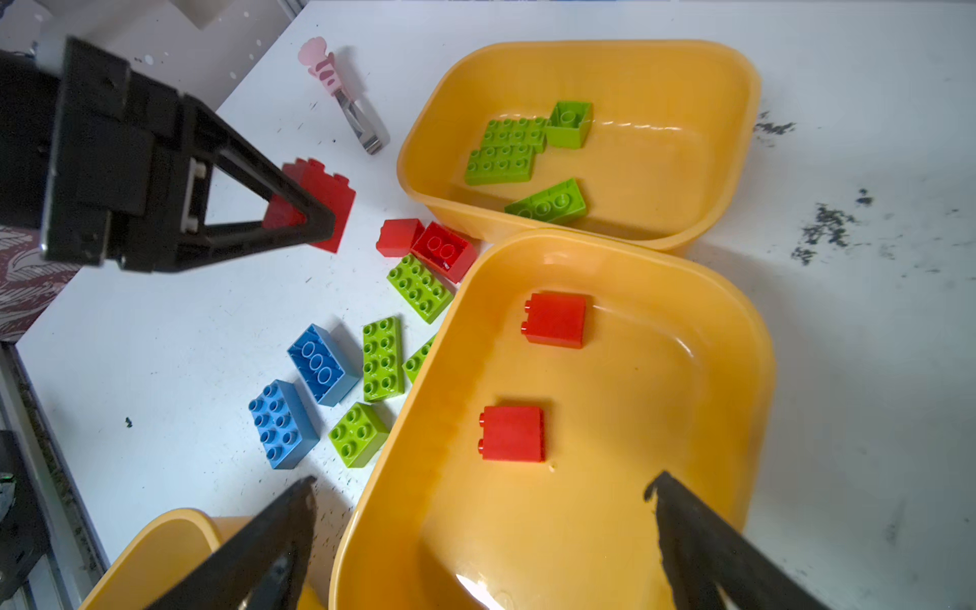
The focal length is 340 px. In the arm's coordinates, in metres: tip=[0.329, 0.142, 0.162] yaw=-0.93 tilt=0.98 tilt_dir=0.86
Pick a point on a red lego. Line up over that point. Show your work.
Red lego: at (513, 441)
Going straight down, the gripper lands at: (552, 491)
Offset right in the picture ≈ -0.020 m
Offset up in the picture ≈ 0.026 m
Picture right, in the arm's axes = (cos(yaw), sin(yaw)) = (cos(-0.93), sin(-0.93)) = (0.598, -0.802)
Picture up, in the arm's axes = (-sin(yaw), cos(yaw)) = (0.802, 0.598)
Move = offset right × picture right + offset up × picture up = -0.020 × (0.598, -0.802) + 0.026 × (0.802, 0.598) = (0.009, 0.032) m
Goal = tip + move = (0.329, 0.142) + (0.009, 0.032) = (0.338, 0.174) m
Length of the move = √(0.009² + 0.032²) = 0.033 m
Lined up already (within 0.02 m)? 0.033 ≥ 0.02, so no
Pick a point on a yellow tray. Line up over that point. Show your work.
Yellow tray: at (465, 528)
Going straight down, the gripper lands at: (552, 491)
Offset right in the picture ≈ -0.059 m
Offset up in the picture ≈ -0.021 m
Picture right, in the arm's axes = (cos(yaw), sin(yaw)) = (cos(-0.93), sin(-0.93)) = (0.598, -0.802)
Picture up, in the arm's axes = (-sin(yaw), cos(yaw)) = (0.802, 0.598)
Move = offset right × picture right + offset up × picture up = -0.059 × (0.598, -0.802) + (-0.021) × (0.802, 0.598) = (-0.052, 0.035) m
Goal = tip + move = (0.329, 0.142) + (-0.052, 0.035) = (0.277, 0.177) m
Length of the move = √((-0.052)² + 0.035²) = 0.063 m
Lined up already (within 0.02 m)? 0.063 ≥ 0.02, so no
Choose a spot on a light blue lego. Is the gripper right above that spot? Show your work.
Light blue lego: at (330, 375)
Going straight down, the gripper lands at: (552, 491)
Offset right in the picture ≈ -0.170 m
Offset up in the picture ≈ 0.078 m
Picture right, in the arm's axes = (cos(yaw), sin(yaw)) = (cos(-0.93), sin(-0.93)) = (0.598, -0.802)
Picture up, in the arm's axes = (-sin(yaw), cos(yaw)) = (0.802, 0.598)
Move = offset right × picture right + offset up × picture up = -0.170 × (0.598, -0.802) + 0.078 × (0.802, 0.598) = (-0.039, 0.183) m
Goal = tip + move = (0.329, 0.142) + (-0.039, 0.183) = (0.290, 0.325) m
Length of the move = √((-0.039)² + 0.183²) = 0.187 m
Lined up (within 0.02 m)? 0.187 ≥ 0.02, so no
